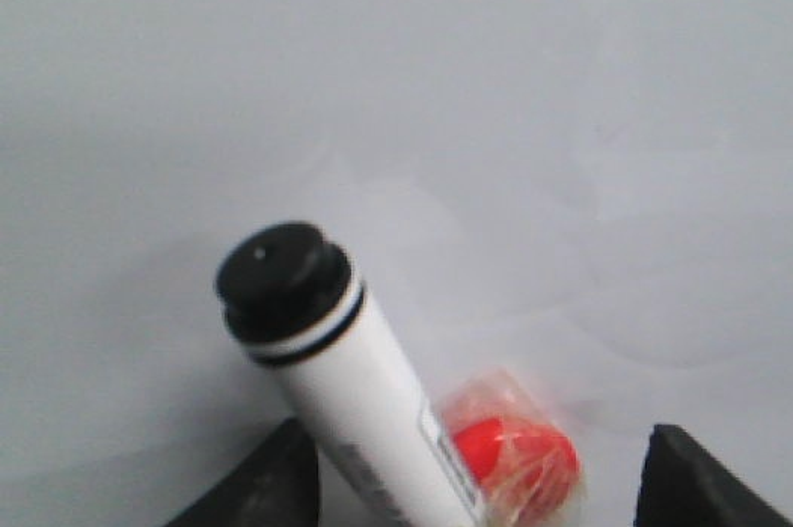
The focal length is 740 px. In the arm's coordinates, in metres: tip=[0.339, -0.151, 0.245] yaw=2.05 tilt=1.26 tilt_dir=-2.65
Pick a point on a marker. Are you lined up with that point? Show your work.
Marker: pixel (368, 399)
Spot straight below the gripper: (480, 479)
Gap right in the picture ≈ -0.013 m
Gap up in the picture ≈ -0.010 m, ignoring height (the point only appears above the landing spot because of the viewpoint)
Picture right, in the arm's axes = (cos(yaw), sin(yaw)) = (cos(2.05), sin(2.05)) = (-0.461, 0.887)
Picture up, in the arm's axes = (-sin(yaw), cos(yaw)) = (-0.887, -0.461)
Move = gap right × picture right + gap up × picture up = -0.013 × (-0.461, 0.887) + (-0.010) × (-0.887, -0.461) = (0.015, -0.007) m
Target = tip + move = (0.339, -0.151) + (0.015, -0.007) = (0.354, -0.158) m
Length of the move = √(0.015² + (-0.007)²) = 0.017 m
Lined up (within 0.02 m)? 0.017 < 0.02, so yes
